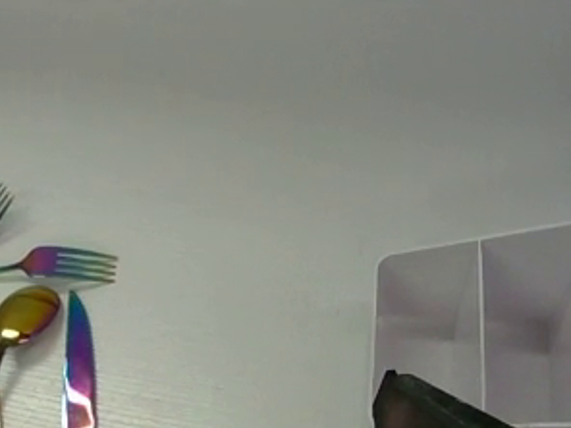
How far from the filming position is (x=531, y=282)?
0.406m

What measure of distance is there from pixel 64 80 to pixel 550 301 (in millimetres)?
376

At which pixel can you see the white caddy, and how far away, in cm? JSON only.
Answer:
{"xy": [415, 324], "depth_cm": 44.7}

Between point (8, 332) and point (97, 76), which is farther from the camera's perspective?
point (97, 76)

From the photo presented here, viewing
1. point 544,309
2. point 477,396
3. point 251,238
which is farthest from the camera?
point 251,238

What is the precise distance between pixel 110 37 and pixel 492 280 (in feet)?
1.157

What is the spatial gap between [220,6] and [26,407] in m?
0.340

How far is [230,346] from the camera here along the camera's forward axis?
0.456 m

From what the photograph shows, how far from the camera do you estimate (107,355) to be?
0.456 m

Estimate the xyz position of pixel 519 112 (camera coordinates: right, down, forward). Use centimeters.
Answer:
(14.8, -6.4, 53.2)

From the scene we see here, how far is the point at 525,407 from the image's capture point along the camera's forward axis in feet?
1.397

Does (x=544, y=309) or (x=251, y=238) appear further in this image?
(x=251, y=238)

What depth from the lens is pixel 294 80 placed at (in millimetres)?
560

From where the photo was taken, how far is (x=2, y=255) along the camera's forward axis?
0.499 m

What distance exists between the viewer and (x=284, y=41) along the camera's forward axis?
1.906ft

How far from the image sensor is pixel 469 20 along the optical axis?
57.7 centimetres

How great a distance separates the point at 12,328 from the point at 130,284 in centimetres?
8.0

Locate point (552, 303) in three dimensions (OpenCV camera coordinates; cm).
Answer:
(13.6, 4.7, 41.9)
